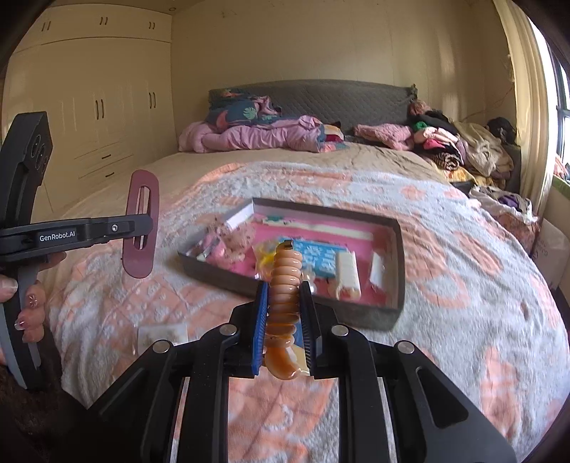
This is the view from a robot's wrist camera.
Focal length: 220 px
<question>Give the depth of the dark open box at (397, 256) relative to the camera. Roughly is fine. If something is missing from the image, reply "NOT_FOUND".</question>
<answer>Around 0.29 m.</answer>
